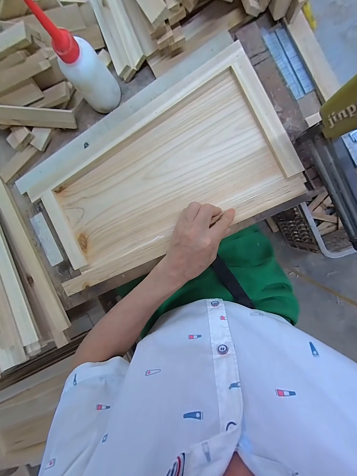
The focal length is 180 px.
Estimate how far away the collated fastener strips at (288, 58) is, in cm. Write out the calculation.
Endpoints: (271, 28), (305, 95)
True span ≈ 12.0 cm
Apparent span = √((305 − 271)² + (95 − 28)²) = 75 px
Distance from the camera = focal length × true span / apparent span = 180 × 12.0 / 75 = 28.8 cm
